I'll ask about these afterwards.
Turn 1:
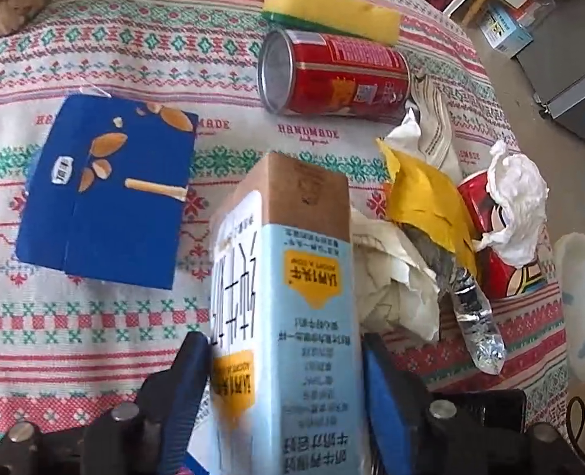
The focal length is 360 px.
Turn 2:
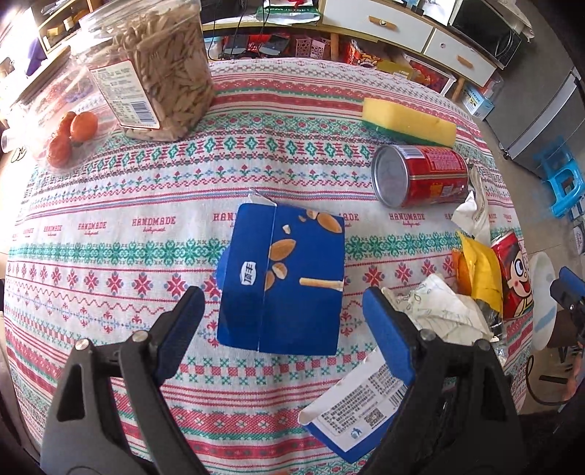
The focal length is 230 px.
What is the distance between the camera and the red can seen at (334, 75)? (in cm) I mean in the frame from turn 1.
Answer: Roughly 18.3cm from the viewpoint.
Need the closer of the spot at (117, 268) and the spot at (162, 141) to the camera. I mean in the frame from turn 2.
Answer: The spot at (117, 268) is closer.
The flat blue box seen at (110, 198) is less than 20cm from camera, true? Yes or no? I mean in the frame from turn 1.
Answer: Yes
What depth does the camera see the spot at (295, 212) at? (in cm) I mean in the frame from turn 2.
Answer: Estimated at 14.1cm.
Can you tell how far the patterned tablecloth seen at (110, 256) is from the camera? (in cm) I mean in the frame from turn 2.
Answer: Around 13.9cm.
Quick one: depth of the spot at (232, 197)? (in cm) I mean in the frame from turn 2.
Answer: Around 16.1cm.
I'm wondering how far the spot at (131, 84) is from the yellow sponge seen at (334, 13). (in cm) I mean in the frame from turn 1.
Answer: Straight line: 13.2cm.
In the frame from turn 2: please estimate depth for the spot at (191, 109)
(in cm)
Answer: 17.2cm.
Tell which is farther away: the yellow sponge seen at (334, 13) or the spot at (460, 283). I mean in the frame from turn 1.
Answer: The more distant is the yellow sponge seen at (334, 13).
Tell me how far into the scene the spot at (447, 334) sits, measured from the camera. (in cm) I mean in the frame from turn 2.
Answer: Approximately 9.6cm.
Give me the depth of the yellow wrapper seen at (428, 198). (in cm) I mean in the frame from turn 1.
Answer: The depth is 16.0cm.
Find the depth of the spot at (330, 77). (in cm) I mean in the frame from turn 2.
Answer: Roughly 23.5cm from the viewpoint.
